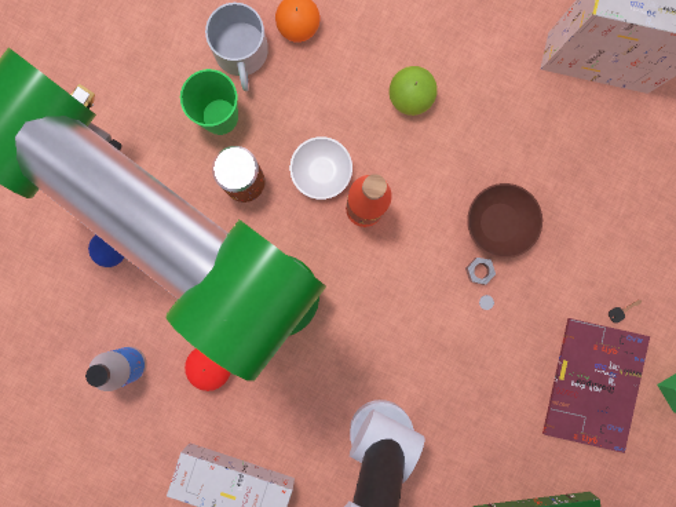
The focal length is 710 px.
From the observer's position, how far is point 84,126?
0.674 meters

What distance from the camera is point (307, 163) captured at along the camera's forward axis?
44.34 inches

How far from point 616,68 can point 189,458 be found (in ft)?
2.811

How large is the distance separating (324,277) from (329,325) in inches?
3.02

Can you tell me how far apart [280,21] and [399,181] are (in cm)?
30.6

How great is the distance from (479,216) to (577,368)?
0.280 metres

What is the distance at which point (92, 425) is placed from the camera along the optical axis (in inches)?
43.33

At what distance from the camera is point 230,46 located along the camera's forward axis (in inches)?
44.67

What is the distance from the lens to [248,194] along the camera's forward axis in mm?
1058

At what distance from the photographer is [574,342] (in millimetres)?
1111

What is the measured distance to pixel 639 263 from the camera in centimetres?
113.0

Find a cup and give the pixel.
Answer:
(211, 101)

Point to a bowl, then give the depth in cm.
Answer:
[504,221], 112.6 cm

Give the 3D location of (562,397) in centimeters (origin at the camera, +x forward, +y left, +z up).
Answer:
(110.6, -34.9, -22.4)

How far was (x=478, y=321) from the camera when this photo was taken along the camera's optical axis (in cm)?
112.1

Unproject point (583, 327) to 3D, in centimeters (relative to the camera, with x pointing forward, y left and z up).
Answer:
(111.3, -38.2, -11.5)
